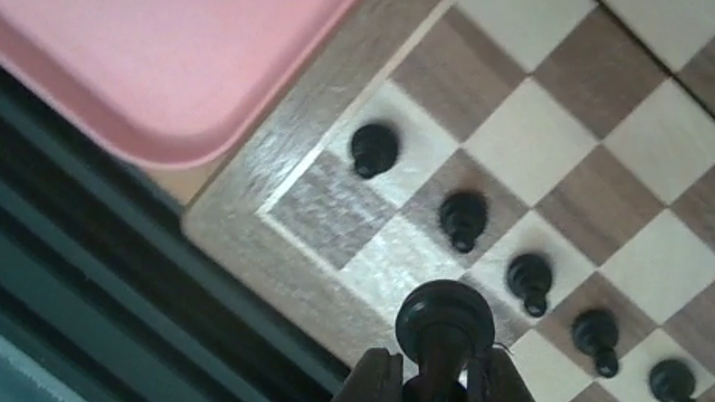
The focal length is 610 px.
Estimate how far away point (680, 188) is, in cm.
19.0
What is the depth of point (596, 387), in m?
0.212
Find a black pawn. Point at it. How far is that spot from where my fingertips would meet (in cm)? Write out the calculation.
Where the fingertips would meet: at (438, 383), depth ≈ 9.5 cm
Black pawn: at (594, 328), depth ≈ 19.8 cm
Forward = object depth − fingertip depth = 19.8 − 9.5 = 10.3 cm
Right of the fingertips ≈ 5.2 cm
Down from the fingertips ≈ 1.8 cm
Straight-line distance = √(forward² + right² + down²) = √(10.3² + 5.2² + 1.8²) = 11.7 cm
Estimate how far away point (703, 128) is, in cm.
18.4
